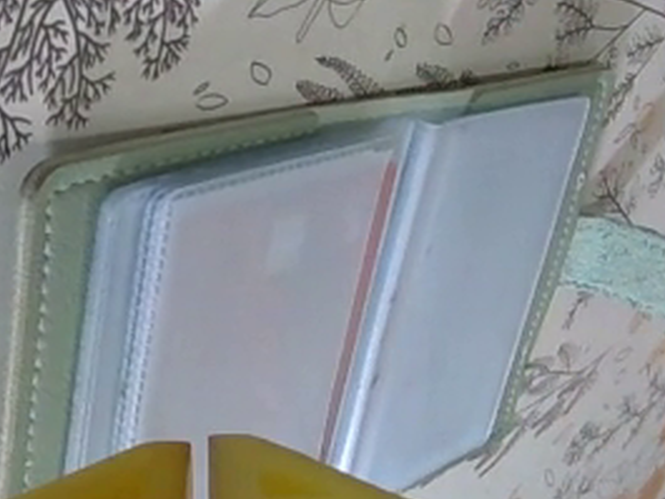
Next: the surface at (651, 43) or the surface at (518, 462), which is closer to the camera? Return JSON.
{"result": "surface at (651, 43)"}
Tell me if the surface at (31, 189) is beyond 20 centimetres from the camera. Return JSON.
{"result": false}
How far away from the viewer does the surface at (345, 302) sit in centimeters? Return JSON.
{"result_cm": 18.4}
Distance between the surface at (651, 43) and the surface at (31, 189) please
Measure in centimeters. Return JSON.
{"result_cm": 18.2}
